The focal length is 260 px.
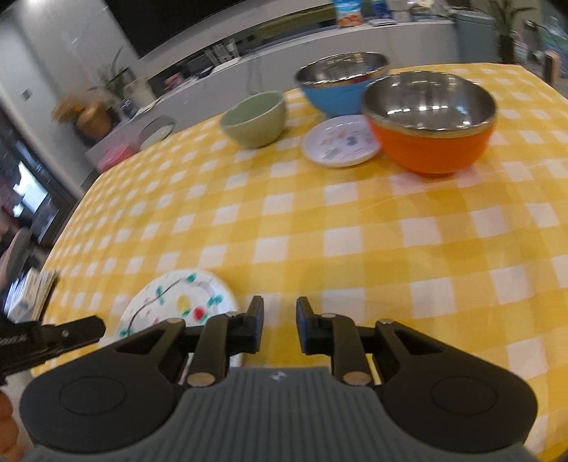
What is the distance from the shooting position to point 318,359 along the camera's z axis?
156 millimetres

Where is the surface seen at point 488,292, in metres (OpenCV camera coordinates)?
(0.142, 0.036, 0.138)

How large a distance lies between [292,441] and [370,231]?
187 millimetres

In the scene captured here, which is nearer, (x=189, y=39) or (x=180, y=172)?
(x=180, y=172)

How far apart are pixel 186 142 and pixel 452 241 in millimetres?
488

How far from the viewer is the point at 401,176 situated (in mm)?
229

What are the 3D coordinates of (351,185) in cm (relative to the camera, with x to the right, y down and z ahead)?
(6.8, -5.2, 24.5)

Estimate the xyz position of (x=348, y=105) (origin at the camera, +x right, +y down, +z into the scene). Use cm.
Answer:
(8.1, -15.7, 27.8)

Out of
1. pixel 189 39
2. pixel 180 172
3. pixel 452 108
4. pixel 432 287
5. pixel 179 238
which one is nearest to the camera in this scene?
pixel 432 287

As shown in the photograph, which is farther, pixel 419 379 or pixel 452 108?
pixel 452 108

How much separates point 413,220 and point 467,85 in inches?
6.00

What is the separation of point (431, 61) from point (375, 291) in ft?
5.53

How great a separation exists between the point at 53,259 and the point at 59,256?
0.04 m

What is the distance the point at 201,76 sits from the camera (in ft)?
4.92

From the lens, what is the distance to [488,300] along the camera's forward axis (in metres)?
0.14

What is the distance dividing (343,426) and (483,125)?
0.672ft

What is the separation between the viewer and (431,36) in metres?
1.00

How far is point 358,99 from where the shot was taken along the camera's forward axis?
0.875ft

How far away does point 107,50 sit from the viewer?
1.34m

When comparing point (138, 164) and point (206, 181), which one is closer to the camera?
point (206, 181)

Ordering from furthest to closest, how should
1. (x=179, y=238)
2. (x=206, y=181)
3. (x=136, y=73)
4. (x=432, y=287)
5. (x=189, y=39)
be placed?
(x=136, y=73) → (x=189, y=39) → (x=206, y=181) → (x=179, y=238) → (x=432, y=287)

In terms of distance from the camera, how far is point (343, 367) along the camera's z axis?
0.06m

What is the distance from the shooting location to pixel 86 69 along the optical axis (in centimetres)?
144.1
